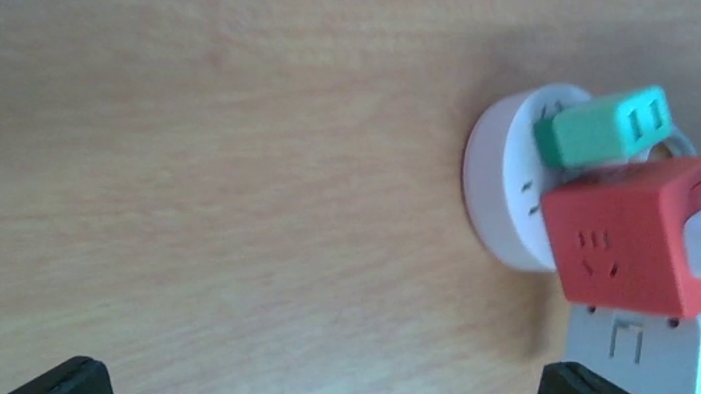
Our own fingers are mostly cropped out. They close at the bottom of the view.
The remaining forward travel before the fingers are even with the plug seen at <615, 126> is 153 millimeters.
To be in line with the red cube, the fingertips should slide 127 millimeters right.
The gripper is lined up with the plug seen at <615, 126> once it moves 127 millimeters right and 2 millimeters up.
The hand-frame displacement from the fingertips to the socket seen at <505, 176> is 87 millimeters right, 29 millimeters down and 167 millimeters forward.
